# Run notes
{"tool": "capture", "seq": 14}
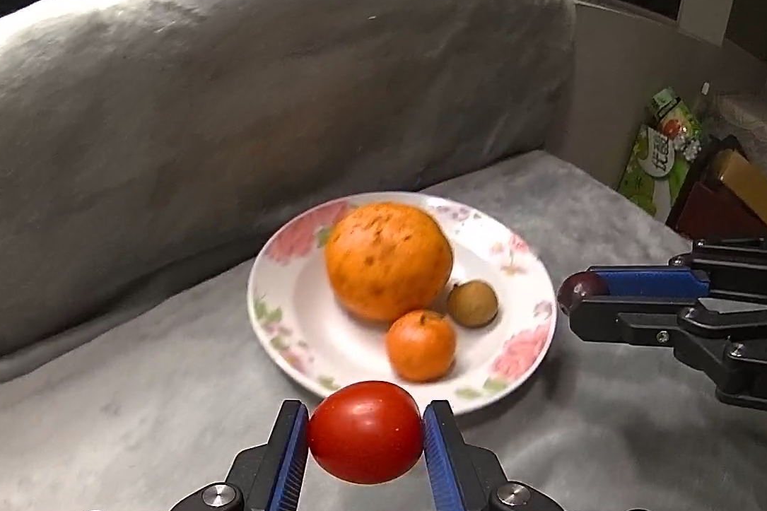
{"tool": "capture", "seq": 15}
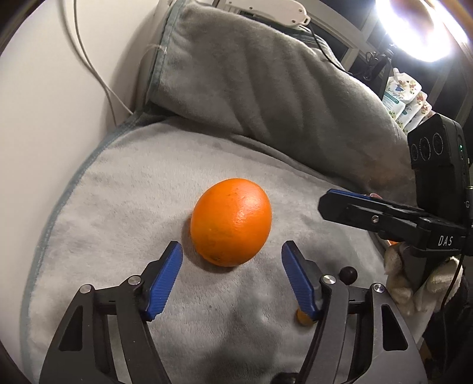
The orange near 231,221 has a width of 6.0 cm.
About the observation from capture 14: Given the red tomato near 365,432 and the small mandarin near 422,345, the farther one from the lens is the small mandarin.
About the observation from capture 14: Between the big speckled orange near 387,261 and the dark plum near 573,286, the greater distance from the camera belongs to the big speckled orange.
